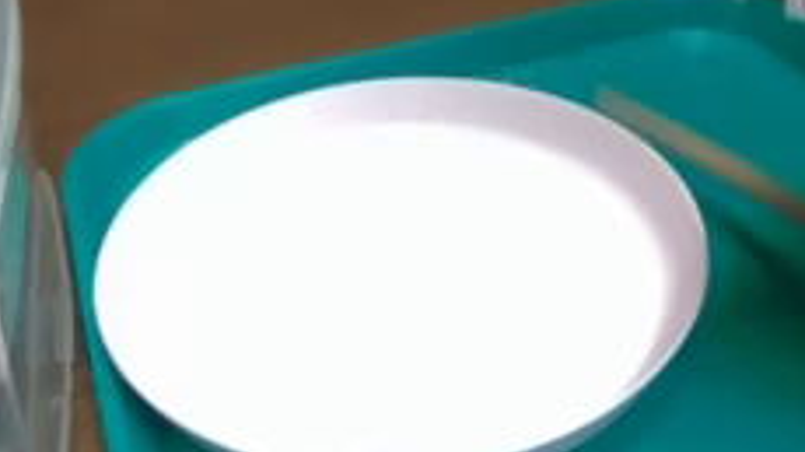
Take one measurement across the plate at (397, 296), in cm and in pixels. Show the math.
True size ~ 18.2 cm
Edges: (96, 285), (705, 285)
Size in pixels = 705 - 96 = 609 px
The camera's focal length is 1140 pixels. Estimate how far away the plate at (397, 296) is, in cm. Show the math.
Depth = focal length * true size / size in pixels = 1140 * 18.2 / 609 = 34.1 cm
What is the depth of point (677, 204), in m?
0.36
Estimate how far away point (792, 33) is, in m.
0.46
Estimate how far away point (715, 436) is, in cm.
31.1
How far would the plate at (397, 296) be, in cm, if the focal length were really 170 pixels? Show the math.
Depth = focal length * true size / size in pixels = 170 * 18.2 / 609 = 5.1 cm
